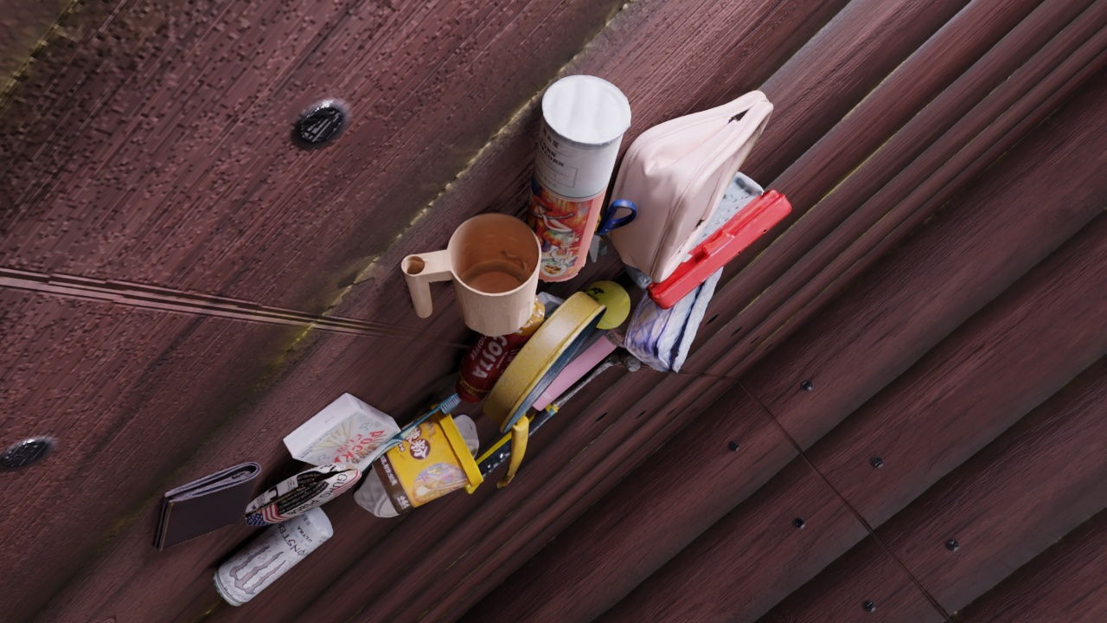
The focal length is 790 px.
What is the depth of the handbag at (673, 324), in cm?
111.4
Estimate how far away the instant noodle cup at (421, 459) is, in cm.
101.8
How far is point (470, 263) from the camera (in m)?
0.705
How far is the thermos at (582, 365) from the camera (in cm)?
115.0
